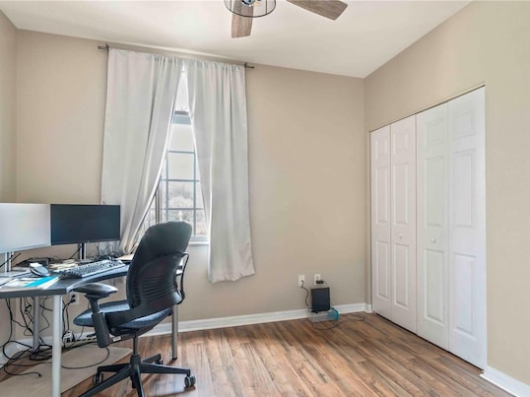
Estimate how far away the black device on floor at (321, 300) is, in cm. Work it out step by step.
Edge pixels: (320, 287), (320, 312)
Real span ~ 27.5 cm
Span in pixels = 312 - 287 = 25 px
Focal length ~ 310 px
Depth = focal length * real span / span in pixels = 310 * 27.5 / 25 = 341.0 cm
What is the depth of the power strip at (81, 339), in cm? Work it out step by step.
Edge pixels: (62, 339), (95, 339)
Real span ~ 30.2 cm
Span in pixels = 95 - 62 = 33 px
Depth = focal length * real span / span in pixels = 310 * 30.2 / 33 = 283.7 cm
